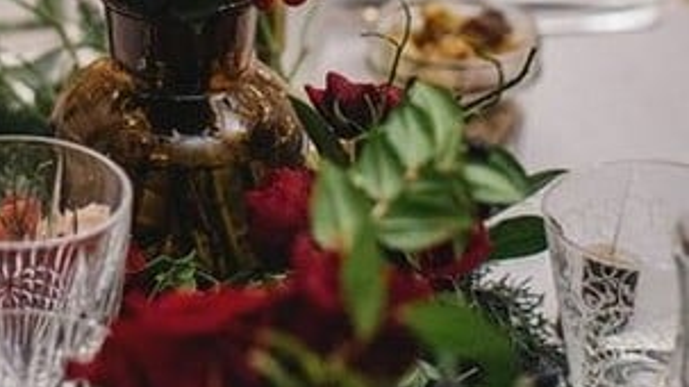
Operator: Find the true width of the gold glass vase. Measure in m.
Robot: Looks like 0.11 meters.
